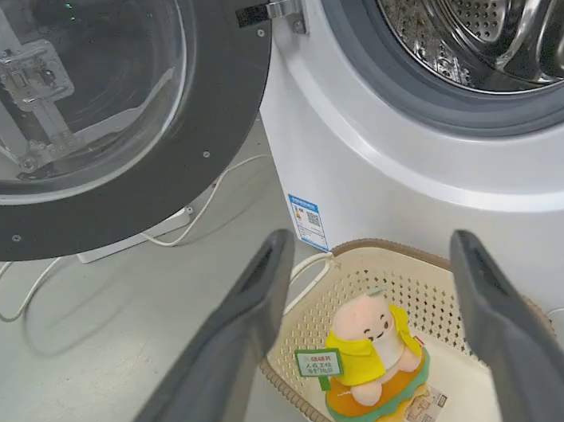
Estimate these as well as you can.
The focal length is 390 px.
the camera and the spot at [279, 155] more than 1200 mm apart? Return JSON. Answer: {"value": false}
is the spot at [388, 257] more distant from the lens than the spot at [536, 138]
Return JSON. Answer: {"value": true}
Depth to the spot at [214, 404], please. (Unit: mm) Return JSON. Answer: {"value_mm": 69}
